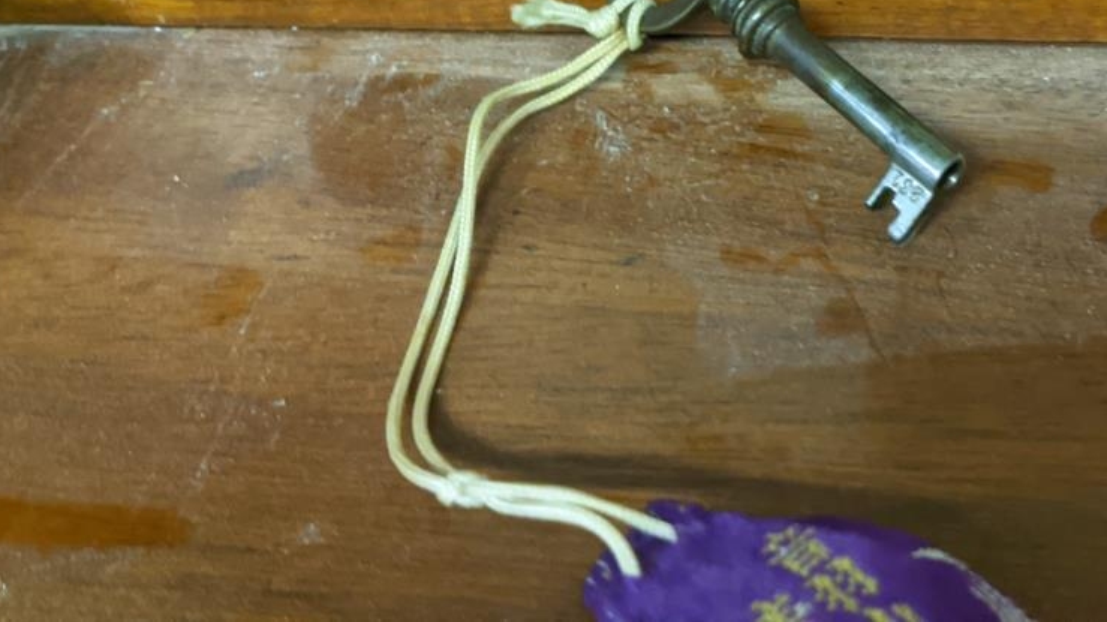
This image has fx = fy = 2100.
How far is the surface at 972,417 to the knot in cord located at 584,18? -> Close to 11.1 centimetres.
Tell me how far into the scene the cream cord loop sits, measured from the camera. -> The cream cord loop sits about 35.4 centimetres away.
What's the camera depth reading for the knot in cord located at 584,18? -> The depth is 39.5 centimetres.
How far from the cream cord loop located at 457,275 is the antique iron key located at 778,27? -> Estimated: 7.2 centimetres.
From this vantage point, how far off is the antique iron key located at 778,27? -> The depth is 37.6 centimetres.
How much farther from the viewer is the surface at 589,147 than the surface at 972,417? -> The surface at 589,147 is farther by 5.1 centimetres.
